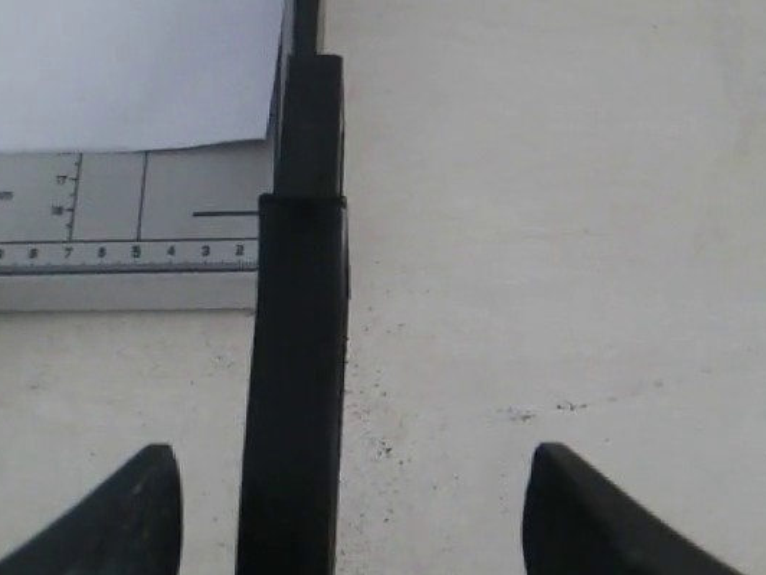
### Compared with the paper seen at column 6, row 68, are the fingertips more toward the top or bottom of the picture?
bottom

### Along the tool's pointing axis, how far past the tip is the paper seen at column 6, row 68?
138 mm

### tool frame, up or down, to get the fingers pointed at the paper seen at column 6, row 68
up

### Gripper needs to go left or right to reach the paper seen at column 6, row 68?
left

